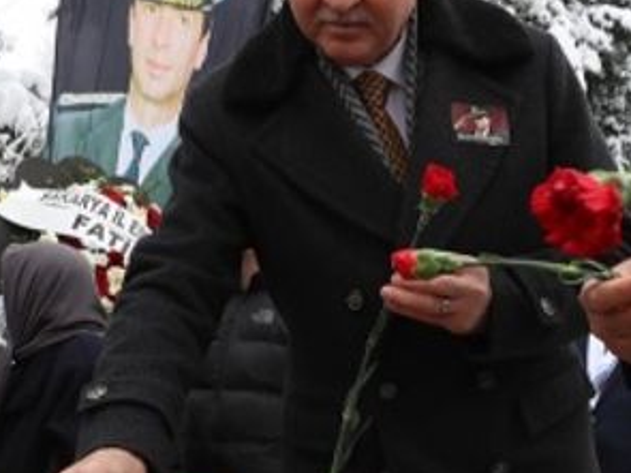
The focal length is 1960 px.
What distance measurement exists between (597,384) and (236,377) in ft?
7.22

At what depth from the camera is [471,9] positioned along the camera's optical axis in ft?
10.3

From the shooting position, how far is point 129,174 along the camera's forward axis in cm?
985

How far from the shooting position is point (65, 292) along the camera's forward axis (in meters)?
5.62

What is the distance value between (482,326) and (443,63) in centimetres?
49

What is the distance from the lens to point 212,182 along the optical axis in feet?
10.3

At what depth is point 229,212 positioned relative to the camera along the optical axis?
3.13 m

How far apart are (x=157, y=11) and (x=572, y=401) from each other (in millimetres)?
7276

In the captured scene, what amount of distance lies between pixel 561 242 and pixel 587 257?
0.41 ft

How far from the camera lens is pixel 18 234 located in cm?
798

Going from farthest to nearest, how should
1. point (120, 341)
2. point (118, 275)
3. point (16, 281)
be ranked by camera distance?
point (118, 275) → point (16, 281) → point (120, 341)

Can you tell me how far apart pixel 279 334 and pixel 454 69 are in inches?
89.1

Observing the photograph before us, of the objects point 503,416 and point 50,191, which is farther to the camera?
point 50,191

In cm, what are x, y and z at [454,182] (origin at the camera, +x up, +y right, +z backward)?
(7, 19, -273)

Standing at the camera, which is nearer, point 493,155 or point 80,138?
point 493,155

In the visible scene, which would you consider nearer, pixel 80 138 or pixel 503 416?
pixel 503 416

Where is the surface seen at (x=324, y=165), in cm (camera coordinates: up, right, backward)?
(11, 1, -303)

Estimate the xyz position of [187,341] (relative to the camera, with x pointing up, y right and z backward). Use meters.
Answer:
(-0.16, -0.19, -2.92)

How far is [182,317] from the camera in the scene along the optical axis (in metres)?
2.96

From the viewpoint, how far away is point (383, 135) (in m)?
3.07

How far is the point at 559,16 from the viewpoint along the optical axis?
60.3ft

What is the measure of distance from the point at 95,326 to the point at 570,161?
2.75 metres

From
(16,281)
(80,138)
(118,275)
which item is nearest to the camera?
(16,281)
